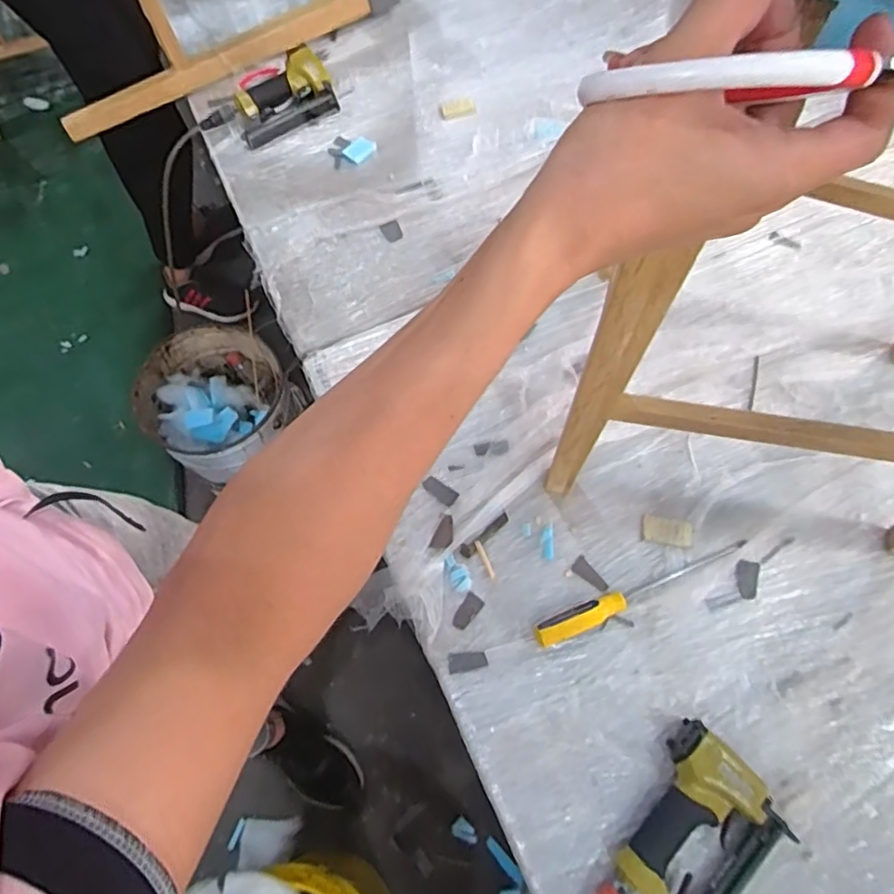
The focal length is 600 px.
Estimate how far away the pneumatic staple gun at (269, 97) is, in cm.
104.8
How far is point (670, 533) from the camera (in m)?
0.752
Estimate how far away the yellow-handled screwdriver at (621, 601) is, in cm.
72.5
